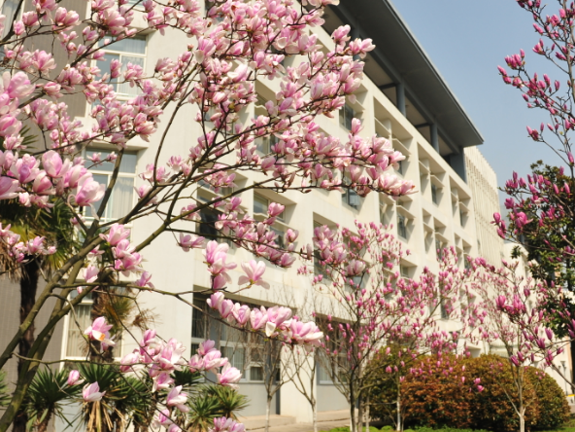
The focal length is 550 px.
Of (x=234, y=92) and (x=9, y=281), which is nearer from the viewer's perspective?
(x=234, y=92)

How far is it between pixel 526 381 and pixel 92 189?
19.6 m

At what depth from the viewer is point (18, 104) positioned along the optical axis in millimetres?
2788

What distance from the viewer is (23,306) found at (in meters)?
10.3

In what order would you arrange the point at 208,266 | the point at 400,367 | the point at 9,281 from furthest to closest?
the point at 400,367 > the point at 9,281 > the point at 208,266

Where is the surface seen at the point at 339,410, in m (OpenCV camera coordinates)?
(2.26, 8.42, 24.53)

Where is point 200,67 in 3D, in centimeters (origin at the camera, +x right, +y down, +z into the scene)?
(-54, -92, 340)

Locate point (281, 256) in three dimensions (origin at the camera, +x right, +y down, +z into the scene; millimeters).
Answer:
(-41, 257, 3582)

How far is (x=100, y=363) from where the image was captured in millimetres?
2609

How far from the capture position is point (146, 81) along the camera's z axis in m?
4.46

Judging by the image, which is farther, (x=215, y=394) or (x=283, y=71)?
(x=215, y=394)

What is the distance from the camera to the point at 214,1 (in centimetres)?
417

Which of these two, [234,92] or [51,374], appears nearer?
[234,92]

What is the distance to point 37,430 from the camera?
7912mm

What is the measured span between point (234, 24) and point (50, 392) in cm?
680

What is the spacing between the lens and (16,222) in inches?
334

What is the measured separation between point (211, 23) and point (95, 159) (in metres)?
1.52

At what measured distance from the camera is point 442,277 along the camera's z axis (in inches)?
576

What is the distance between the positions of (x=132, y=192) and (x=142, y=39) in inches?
185

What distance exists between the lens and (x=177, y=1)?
3.95m

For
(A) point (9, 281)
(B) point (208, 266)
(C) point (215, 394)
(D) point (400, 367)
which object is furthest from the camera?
(D) point (400, 367)

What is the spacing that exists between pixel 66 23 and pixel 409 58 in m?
31.8

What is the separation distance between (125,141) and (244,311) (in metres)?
2.13
